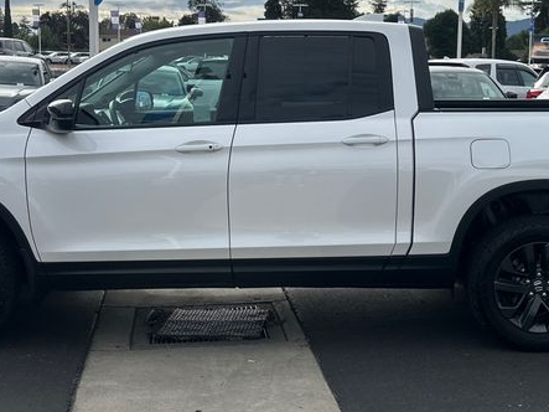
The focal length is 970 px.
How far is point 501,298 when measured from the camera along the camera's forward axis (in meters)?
5.59

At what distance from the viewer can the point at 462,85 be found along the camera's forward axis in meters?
13.0

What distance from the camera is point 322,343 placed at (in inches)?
230

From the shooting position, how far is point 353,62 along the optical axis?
18.1ft

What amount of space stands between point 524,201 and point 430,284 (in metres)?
0.75

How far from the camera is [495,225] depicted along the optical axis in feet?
18.4

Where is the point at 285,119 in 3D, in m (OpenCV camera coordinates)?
(0.06, -0.48, 5.42)

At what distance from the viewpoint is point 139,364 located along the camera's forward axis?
547cm

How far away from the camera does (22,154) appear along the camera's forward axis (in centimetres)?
546

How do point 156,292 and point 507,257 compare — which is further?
point 156,292

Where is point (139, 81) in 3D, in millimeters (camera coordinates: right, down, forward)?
(-773, -716, 5563)

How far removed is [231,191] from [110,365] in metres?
1.17

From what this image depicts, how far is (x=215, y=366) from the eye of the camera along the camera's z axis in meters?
5.41

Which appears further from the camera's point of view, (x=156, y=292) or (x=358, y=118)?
(x=156, y=292)

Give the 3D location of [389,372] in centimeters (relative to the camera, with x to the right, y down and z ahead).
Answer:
(63, 91, 531)

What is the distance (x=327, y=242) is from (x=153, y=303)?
1.79m

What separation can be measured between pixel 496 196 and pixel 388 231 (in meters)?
0.64

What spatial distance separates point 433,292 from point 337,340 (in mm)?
1407

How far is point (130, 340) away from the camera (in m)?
5.91

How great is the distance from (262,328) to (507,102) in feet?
6.83
